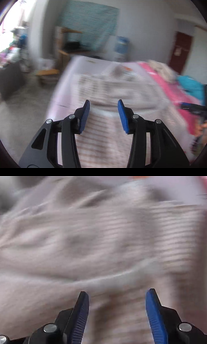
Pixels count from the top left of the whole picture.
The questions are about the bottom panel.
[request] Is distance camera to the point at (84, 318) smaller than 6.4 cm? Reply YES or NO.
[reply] NO
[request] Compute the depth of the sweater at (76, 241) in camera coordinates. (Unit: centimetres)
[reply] approximately 26.3 cm
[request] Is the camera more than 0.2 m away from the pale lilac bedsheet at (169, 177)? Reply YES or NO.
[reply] YES
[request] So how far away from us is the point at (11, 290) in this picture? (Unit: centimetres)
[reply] approximately 22.8 cm
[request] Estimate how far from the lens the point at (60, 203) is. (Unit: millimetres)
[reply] approximately 380 mm
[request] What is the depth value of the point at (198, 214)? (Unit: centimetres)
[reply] approximately 24.5 cm
